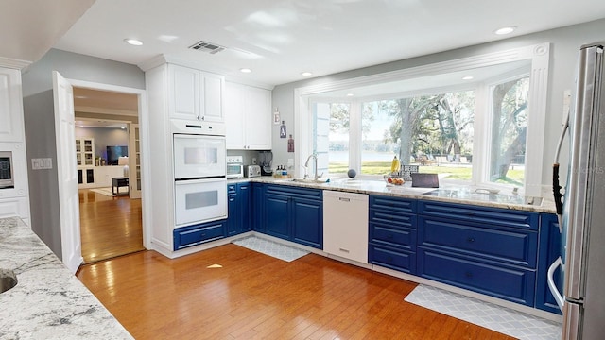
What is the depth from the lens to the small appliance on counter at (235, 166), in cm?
443.4
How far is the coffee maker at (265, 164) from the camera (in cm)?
497.7
